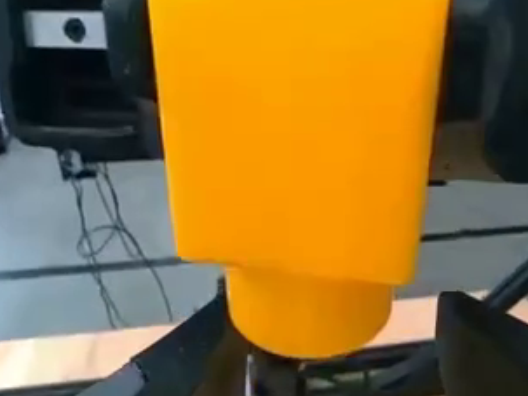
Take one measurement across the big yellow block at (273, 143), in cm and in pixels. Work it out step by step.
True span: about 3.2 cm
Edge pixels: (166, 146), (429, 141)
Span in the image = sqrt((429 - 166)^2 + (146 - 141)^2) = 263 px
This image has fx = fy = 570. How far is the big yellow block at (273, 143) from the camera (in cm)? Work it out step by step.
Distance from the camera = focal length * true span / span in the image = 570 * 3.2 / 263 = 6.9 cm
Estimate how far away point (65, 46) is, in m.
0.155
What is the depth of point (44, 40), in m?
0.155
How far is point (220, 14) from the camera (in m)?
0.062
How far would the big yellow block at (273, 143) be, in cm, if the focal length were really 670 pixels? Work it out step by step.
Distance from the camera = focal length * true span / span in the image = 670 * 3.2 / 263 = 8.2 cm
